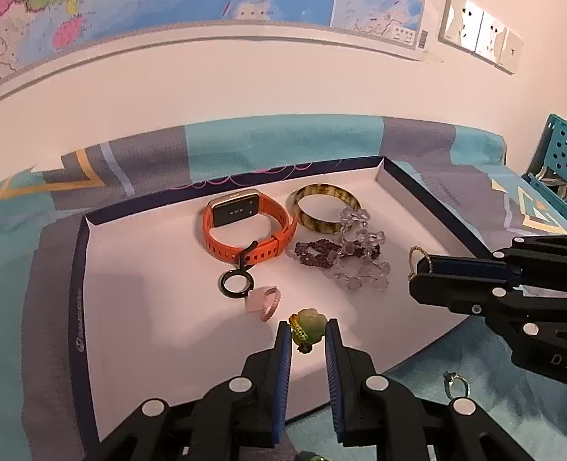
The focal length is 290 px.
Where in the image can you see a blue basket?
[564,165]

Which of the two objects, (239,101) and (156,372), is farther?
(239,101)

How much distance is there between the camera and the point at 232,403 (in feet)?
0.22

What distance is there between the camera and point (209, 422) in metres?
0.06

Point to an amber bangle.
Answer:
(327, 207)

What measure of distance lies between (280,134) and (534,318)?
29.5 cm

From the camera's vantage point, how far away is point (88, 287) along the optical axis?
0.528ft

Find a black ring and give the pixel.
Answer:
[236, 284]

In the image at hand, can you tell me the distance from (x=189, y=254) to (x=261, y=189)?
8.6cm

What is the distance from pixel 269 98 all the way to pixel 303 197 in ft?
0.42

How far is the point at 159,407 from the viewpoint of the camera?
0.209 feet

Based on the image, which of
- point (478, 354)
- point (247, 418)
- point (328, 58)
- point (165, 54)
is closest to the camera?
point (247, 418)

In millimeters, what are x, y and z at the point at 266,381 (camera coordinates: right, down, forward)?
(-6, 46, 79)

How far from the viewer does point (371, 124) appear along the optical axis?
35.2 centimetres

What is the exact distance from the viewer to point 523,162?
604mm

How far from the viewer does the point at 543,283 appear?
11.0cm

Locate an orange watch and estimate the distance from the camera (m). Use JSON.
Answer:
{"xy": [248, 231], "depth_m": 0.228}

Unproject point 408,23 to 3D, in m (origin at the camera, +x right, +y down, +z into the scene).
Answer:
(0.155, -0.279, 0.277)

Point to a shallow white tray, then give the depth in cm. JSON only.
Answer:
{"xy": [126, 329], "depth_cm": 15.4}

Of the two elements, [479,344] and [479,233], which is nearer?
[479,344]

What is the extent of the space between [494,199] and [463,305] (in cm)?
30.0

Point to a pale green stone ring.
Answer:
(307, 326)

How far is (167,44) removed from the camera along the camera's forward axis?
22.2 centimetres
